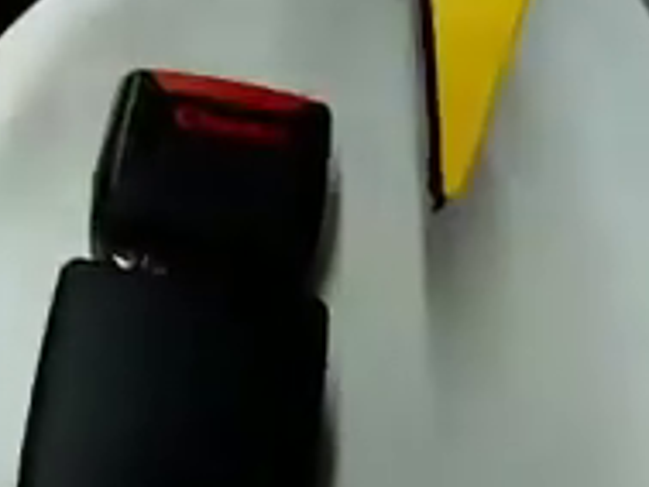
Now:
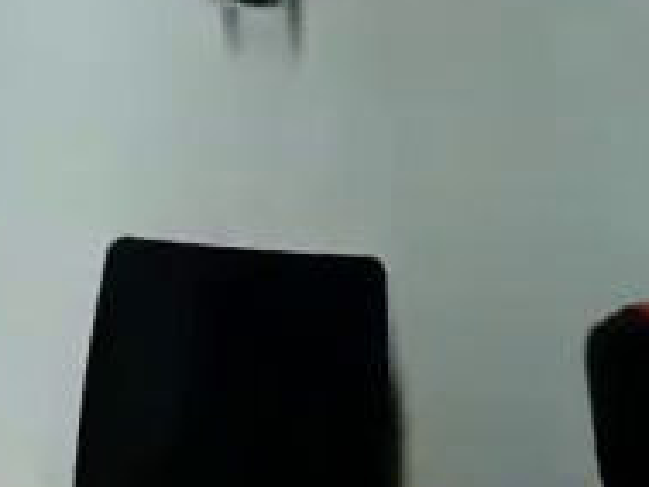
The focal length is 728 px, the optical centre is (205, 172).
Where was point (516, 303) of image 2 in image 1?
[95, 90]
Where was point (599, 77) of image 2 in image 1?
out of view
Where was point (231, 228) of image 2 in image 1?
out of view
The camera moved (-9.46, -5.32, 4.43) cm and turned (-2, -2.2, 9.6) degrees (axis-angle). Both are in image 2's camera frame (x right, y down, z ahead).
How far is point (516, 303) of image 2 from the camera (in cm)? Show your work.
Same point in image 1: (95, 90)
Lens distortion: too large to triangulate
Depth ≈ 14.9 cm
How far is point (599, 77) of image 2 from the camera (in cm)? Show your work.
Same point in image 1: out of view, so can't triangulate
Depth ≈ 18.7 cm
